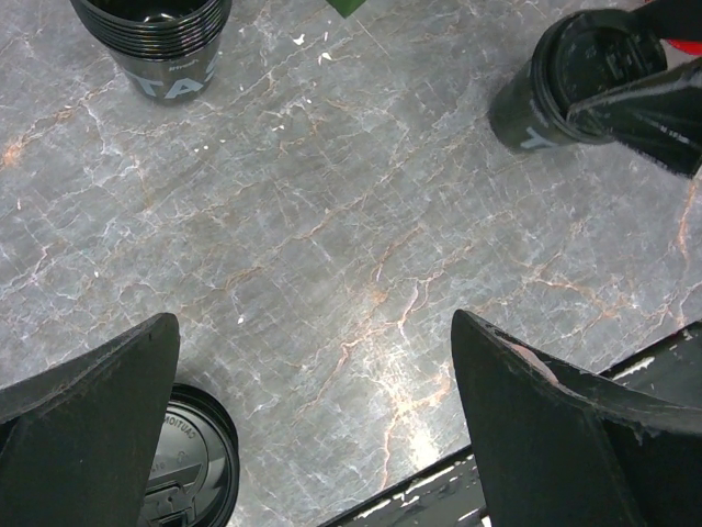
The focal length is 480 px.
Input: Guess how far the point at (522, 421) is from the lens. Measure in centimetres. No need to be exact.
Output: Depth: 10 centimetres.
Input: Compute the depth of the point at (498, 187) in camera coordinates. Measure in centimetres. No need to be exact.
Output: About 41 centimetres from the camera.
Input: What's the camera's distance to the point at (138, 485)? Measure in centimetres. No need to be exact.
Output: The depth is 11 centimetres.
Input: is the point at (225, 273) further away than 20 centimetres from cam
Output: yes
